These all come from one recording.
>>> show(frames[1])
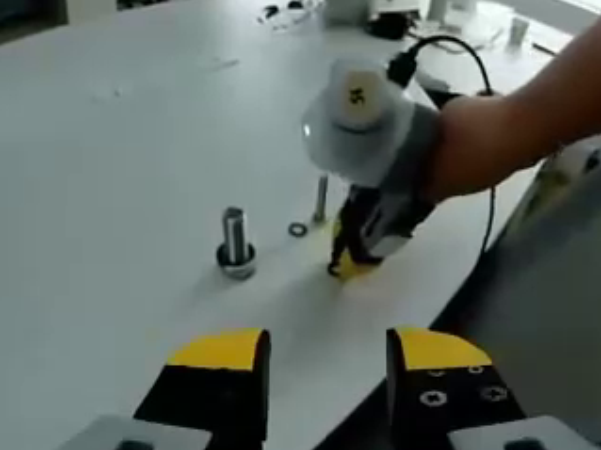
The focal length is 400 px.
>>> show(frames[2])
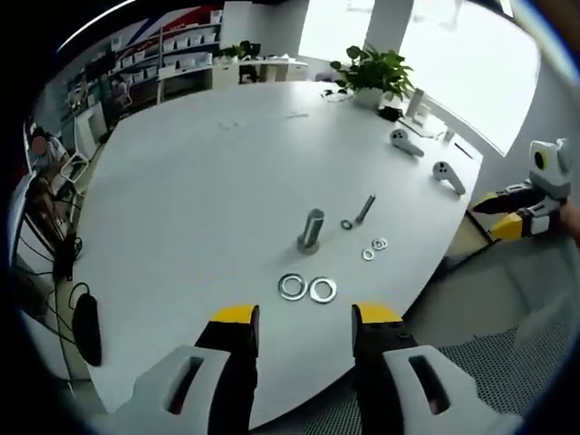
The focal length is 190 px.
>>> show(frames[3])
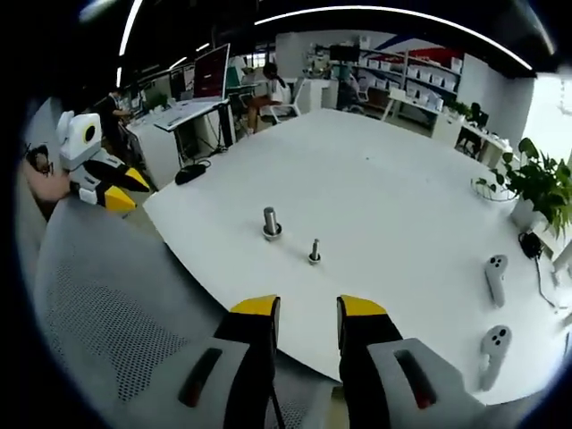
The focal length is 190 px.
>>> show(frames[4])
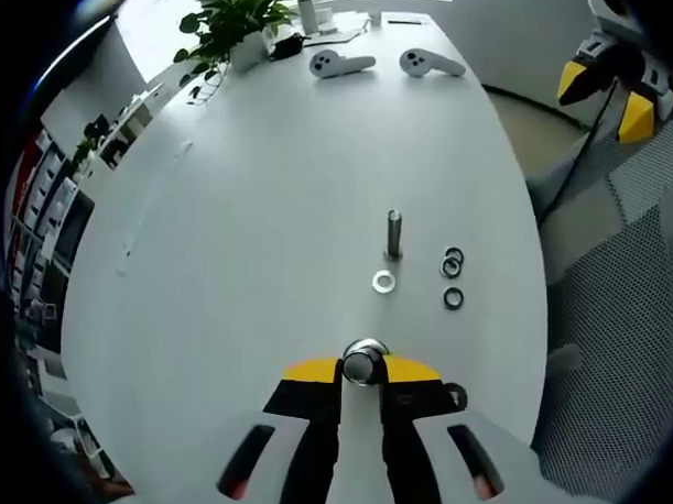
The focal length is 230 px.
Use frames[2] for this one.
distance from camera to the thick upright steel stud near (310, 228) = 226 mm
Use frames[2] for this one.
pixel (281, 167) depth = 376 mm
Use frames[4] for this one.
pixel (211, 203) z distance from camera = 280 mm
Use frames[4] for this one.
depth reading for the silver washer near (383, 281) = 193 mm
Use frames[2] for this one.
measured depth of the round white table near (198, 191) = 305 mm
